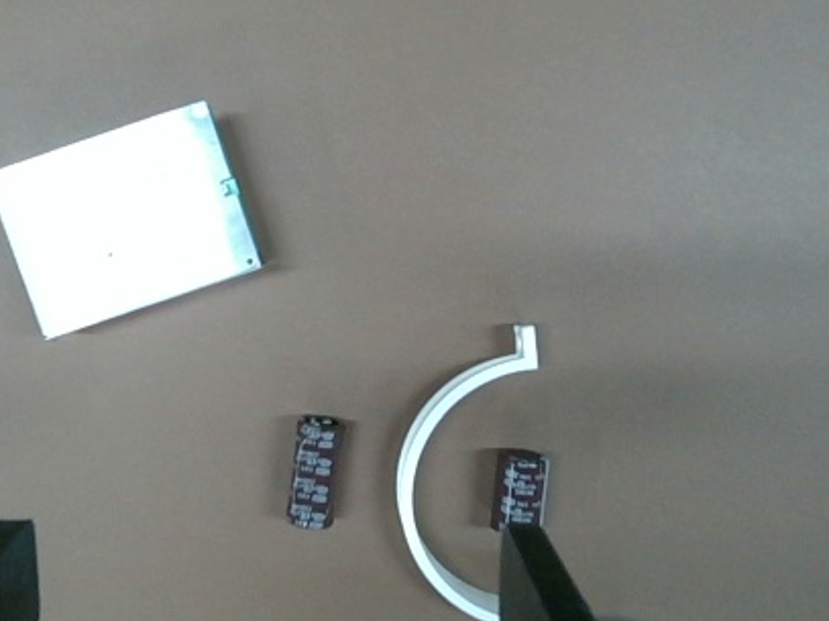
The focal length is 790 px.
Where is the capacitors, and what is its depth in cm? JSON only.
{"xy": [312, 471], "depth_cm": 46.0}
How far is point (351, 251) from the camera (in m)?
0.480
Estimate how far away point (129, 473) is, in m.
0.489
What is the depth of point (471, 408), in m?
0.484
